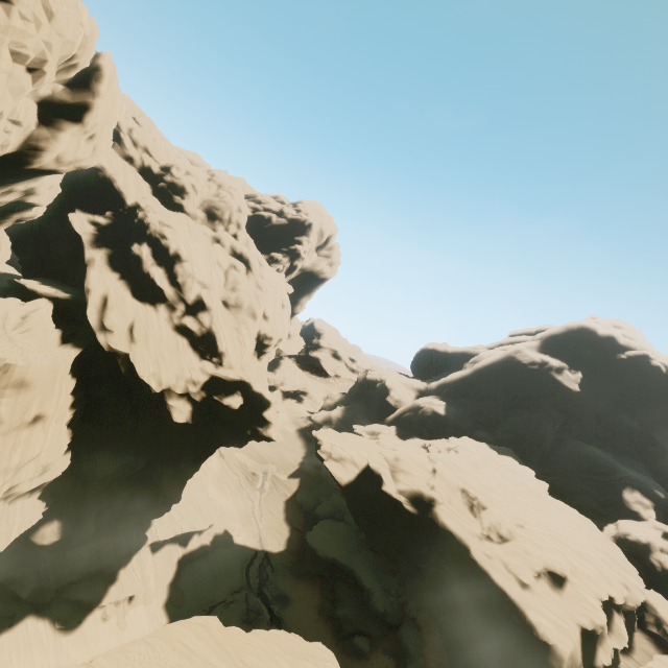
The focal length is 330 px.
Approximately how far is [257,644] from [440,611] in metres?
18.9

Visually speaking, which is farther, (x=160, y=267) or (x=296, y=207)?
(x=296, y=207)

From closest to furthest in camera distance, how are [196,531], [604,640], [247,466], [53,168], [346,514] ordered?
[53,168]
[604,640]
[196,531]
[346,514]
[247,466]

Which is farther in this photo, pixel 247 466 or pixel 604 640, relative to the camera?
pixel 247 466

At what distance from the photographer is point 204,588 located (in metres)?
36.6

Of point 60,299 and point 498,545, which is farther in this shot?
point 498,545

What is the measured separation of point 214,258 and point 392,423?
1861 inches

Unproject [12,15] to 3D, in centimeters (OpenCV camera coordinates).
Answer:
(-1618, -1602, 1678)

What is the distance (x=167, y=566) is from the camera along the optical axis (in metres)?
35.5

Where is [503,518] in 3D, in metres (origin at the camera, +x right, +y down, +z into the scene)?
(18.03, 19.58, 35.50)

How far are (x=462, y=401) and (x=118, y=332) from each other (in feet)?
199

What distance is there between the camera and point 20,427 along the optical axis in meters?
22.1

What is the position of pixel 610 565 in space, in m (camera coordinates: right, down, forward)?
(29.06, 24.33, 35.16)

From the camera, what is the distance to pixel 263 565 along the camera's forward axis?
43.6 m

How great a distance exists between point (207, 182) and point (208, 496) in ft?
146

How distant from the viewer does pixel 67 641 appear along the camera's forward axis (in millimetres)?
25172

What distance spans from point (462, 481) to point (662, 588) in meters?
27.0

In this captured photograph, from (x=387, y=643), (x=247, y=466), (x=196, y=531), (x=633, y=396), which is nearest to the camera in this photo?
(x=387, y=643)

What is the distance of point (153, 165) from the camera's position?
145 ft

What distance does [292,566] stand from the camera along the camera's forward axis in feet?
146

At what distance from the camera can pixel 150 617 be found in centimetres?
3103

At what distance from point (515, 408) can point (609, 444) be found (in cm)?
1601

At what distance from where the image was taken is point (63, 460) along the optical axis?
84.5 feet
